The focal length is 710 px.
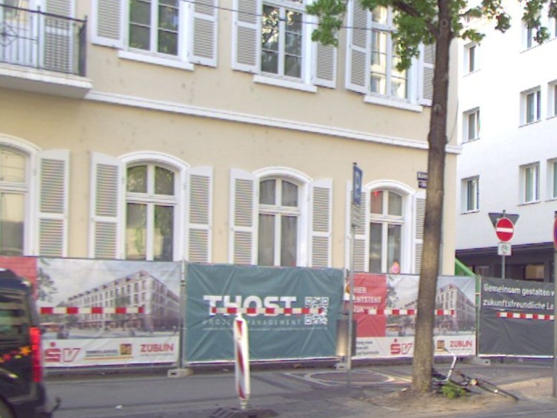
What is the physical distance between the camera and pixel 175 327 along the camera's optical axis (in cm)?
1326

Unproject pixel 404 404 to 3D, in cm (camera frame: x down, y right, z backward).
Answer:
(262, 176, -967)

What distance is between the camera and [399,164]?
1628 centimetres

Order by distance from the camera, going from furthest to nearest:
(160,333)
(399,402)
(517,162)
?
1. (517,162)
2. (160,333)
3. (399,402)

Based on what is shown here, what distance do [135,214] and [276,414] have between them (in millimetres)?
5922

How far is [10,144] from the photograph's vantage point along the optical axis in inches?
510

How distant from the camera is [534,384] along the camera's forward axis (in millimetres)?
11688

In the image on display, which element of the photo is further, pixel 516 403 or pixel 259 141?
pixel 259 141

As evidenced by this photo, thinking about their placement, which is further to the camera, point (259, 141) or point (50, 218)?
point (259, 141)

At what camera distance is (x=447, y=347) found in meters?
15.7

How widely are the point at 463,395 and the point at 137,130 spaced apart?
752 cm

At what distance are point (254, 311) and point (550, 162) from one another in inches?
799

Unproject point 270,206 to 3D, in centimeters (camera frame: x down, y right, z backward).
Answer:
(-3, -13, -1497)

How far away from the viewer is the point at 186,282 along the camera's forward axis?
13147 millimetres

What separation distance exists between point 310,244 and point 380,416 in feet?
20.9

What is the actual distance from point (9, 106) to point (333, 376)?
7.10 m

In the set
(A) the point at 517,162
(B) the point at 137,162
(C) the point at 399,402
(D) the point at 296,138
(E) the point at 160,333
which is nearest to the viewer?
(C) the point at 399,402

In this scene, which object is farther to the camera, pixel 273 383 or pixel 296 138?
pixel 296 138

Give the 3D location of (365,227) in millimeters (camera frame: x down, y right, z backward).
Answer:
(393, 1948, -15801)

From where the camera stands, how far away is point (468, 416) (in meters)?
8.87

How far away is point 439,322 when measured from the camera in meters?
15.7

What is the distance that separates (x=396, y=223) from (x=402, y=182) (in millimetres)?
914

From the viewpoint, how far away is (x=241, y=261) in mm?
13740
